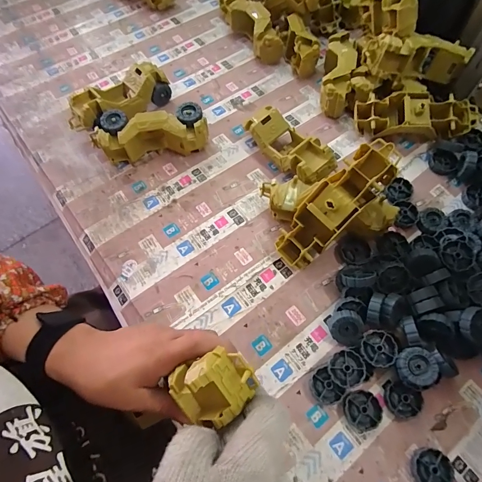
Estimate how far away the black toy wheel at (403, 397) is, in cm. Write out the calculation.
Edges: (383, 399), (423, 399)
Physical span ≈ 4.4 cm
Span in pixels = 423 - 383 = 40 px
Focal length ≈ 330 px
Depth = focal length × physical span / span in pixels = 330 × 4.4 / 40 = 36.3 cm
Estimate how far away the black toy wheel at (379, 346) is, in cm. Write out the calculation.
Edges: (379, 329), (379, 368)
Physical span ≈ 4.4 cm
Span in pixels = 368 - 329 = 39 px
Depth = focal length × physical span / span in pixels = 330 × 4.4 / 39 = 37.2 cm
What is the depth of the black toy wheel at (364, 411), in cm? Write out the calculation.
Edges: (362, 389), (362, 433)
Physical span ≈ 4.7 cm
Span in pixels = 433 - 389 = 44 px
Depth = focal length × physical span / span in pixels = 330 × 4.7 / 44 = 35.2 cm
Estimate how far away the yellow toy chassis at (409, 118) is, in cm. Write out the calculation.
Edges: (353, 113), (479, 119)
Physical span ≈ 19.2 cm
Span in pixels = √((479 - 353)² + (119 - 113)²) = 126 px
Depth = focal length × physical span / span in pixels = 330 × 19.2 / 126 = 50.3 cm
